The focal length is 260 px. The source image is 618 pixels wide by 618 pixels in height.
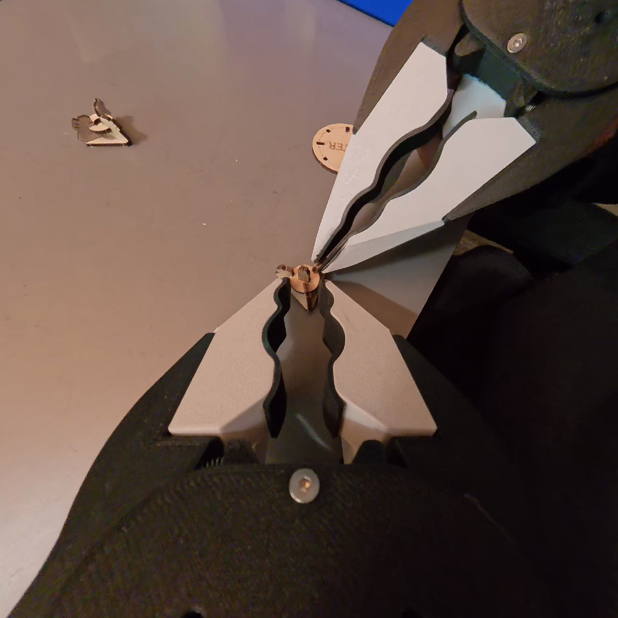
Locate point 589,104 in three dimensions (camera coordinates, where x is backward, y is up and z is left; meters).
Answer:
(-0.093, 0.073, -0.100)

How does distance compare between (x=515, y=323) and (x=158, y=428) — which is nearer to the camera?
(x=158, y=428)

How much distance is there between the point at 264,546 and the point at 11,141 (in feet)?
0.93

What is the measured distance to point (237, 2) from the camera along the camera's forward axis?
0.855 ft

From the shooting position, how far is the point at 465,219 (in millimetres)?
190

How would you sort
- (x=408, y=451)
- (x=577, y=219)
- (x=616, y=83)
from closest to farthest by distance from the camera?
(x=408, y=451)
(x=616, y=83)
(x=577, y=219)

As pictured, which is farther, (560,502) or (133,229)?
(133,229)

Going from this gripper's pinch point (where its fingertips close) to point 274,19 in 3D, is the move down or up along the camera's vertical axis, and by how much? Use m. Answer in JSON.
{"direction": "up", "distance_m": 0.272}

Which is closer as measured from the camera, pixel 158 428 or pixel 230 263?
pixel 158 428

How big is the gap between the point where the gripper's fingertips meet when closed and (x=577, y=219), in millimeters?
234

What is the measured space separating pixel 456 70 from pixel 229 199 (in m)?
0.14

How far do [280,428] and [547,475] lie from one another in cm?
11.7

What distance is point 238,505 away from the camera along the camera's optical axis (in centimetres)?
4.7

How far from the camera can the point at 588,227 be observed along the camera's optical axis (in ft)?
0.70

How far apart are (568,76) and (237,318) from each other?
146 mm

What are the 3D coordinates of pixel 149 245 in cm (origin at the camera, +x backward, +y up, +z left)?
(-16.1, 3.9, 9.9)

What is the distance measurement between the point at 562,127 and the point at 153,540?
168mm

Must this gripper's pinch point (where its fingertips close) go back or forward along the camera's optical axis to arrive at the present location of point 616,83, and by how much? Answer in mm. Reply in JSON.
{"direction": "back", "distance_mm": 65}

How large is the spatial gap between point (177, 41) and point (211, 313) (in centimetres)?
26.2

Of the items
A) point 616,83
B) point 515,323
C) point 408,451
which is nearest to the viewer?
point 408,451

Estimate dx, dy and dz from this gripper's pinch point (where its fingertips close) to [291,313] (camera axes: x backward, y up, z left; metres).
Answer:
(-0.002, -0.017, 0.010)

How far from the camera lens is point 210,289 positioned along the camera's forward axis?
0.15 meters

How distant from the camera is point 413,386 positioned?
0.07 metres

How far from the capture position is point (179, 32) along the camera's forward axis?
0.773 ft

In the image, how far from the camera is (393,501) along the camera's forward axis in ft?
0.16

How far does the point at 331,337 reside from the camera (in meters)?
0.11

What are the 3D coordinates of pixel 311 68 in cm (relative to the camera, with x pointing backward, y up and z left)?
(-23.6, 21.9, -0.2)
